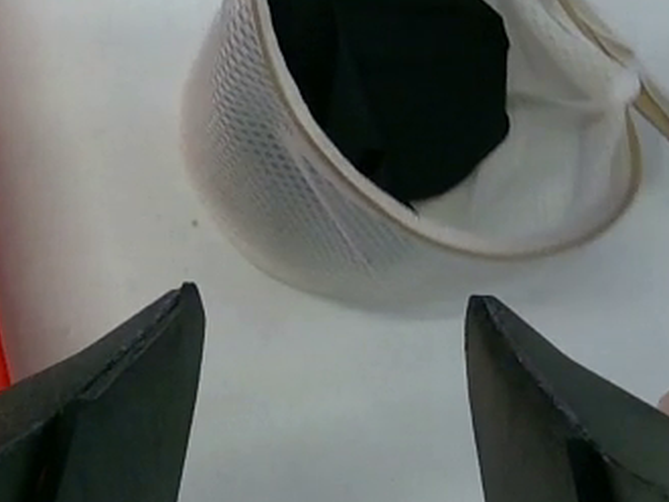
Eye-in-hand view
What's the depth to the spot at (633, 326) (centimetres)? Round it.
45 cm
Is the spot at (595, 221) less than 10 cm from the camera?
no
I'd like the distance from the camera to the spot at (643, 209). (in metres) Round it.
0.47 m
